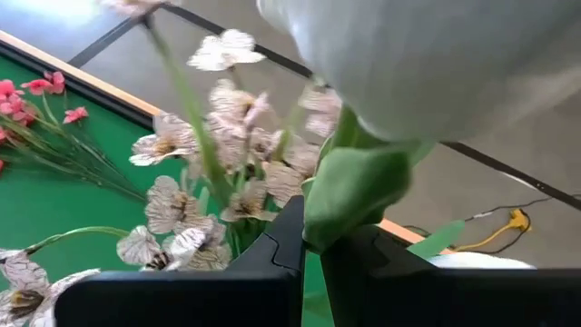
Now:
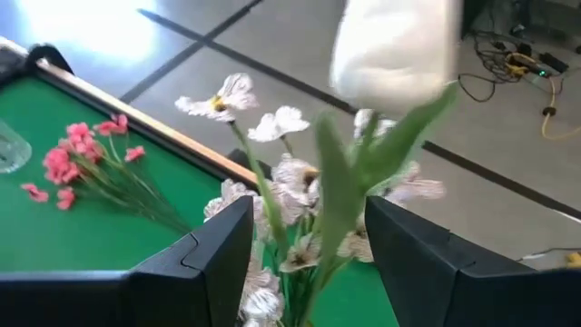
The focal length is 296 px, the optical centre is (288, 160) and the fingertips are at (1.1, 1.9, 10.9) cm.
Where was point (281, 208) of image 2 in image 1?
[218, 144]
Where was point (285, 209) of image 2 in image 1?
[222, 145]
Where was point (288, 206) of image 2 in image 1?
[225, 142]
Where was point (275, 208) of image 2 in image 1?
[210, 143]
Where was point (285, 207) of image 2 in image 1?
[222, 143]
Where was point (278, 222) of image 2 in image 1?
[214, 162]
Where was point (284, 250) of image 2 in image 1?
[224, 195]
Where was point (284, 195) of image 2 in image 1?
[223, 131]
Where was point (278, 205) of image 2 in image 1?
[213, 140]
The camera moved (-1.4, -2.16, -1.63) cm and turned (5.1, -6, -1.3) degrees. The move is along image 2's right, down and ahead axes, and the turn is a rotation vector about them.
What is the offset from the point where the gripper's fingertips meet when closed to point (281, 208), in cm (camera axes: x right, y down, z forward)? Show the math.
Same point in image 1: (218, 144)
Lens distortion: small
Without the rotation = (218, 144) rotated by (-5.1, 6, 1.3) degrees = (250, 169)
Disparity in y = 169 - 208 = -39 px
Pixels from centre = 169 - 160 = 9 px
Depth = (focal length * move down - pixels from centre * move ahead) / disparity = (296 * (-2.16) - 9 * (-1.63)) / (-39) = (-639.36 - (-14.67)) / (-39) = -624.69 / (-39) = 16.0 cm
Right of the camera = (x - centre x) * depth / focal length = (281 - 288) * 16.0 / 296 = -0.4 cm
Down from the camera = (y - centre y) * depth / focal length = (208 - 160) * 16.0 / 296 = 2.6 cm
From the fingertips = (right, down, depth) - fingertips = (-0.4, 2.6, 16.0) - (1.1, 1.9, 10.9) = (-1.5, 0.7, 5.1) cm
Would closing now pinch that exact spot? no
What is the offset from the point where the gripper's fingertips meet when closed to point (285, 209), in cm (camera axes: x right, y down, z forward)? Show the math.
Same point in image 1: (222, 145)
Lens distortion: small
Without the rotation = (222, 145) rotated by (-5.1, 6, 1.3) degrees = (254, 170)
Disparity in y = 170 - 209 = -39 px
Pixels from centre = 170 - 160 = 10 px
Depth = (focal length * move down - pixels from centre * move ahead) / disparity = (296 * (-2.16) - 10 * (-1.63)) / (-39) = (-639.36 - (-16.3)) / (-39) = -623.06 / (-39) = 16.0 cm
Right of the camera = (x - centre x) * depth / focal length = (285 - 288) * 16.0 / 296 = -0.2 cm
Down from the camera = (y - centre y) * depth / focal length = (209 - 160) * 16.0 / 296 = 2.6 cm
From the fingertips = (right, down, depth) - fingertips = (-0.2, 2.6, 16.0) - (1.1, 1.9, 10.9) = (-1.3, 0.7, 5.1) cm
Would closing now pinch that exact spot? no
